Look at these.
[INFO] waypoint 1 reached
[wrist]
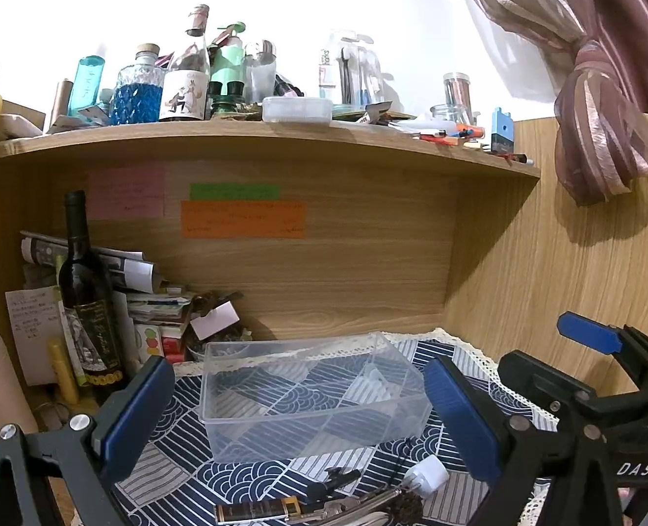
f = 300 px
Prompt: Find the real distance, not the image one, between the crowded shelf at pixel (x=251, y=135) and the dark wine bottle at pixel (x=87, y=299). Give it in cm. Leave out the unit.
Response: 25.7

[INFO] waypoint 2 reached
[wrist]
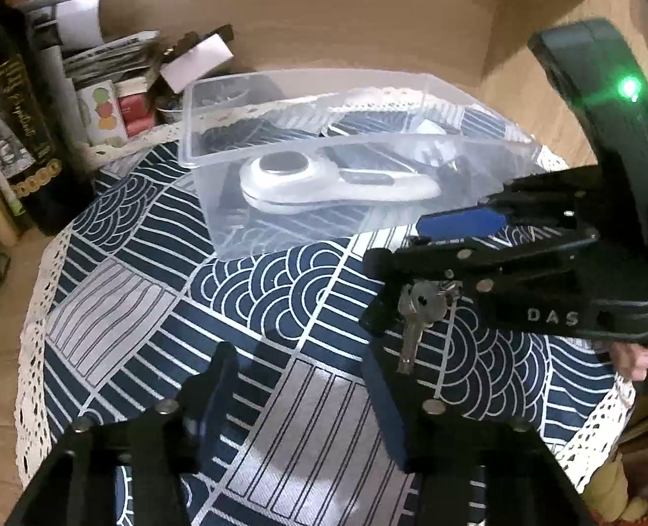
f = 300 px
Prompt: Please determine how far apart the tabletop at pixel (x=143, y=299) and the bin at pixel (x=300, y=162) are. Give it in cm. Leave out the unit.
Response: 11.6

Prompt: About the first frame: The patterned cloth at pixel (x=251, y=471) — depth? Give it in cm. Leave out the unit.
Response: 25.3

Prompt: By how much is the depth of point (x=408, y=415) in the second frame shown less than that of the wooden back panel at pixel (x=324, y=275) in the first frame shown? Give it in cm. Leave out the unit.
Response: 46.6

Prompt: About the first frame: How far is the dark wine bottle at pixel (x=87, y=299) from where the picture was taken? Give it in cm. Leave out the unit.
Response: 26.3

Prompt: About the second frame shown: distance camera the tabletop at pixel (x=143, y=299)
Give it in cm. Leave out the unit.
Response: 15.0

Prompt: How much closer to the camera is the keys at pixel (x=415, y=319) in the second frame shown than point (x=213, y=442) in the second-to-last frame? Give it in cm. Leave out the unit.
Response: 9.6

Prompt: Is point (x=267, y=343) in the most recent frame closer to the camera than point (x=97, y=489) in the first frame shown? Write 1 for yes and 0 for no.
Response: 0

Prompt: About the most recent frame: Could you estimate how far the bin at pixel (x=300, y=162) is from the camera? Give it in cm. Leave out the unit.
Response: 13.8

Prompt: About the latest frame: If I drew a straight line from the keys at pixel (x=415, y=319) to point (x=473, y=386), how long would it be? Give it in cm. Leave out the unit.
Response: 4.9

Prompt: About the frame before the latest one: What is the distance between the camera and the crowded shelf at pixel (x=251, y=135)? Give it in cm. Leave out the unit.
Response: 25.5

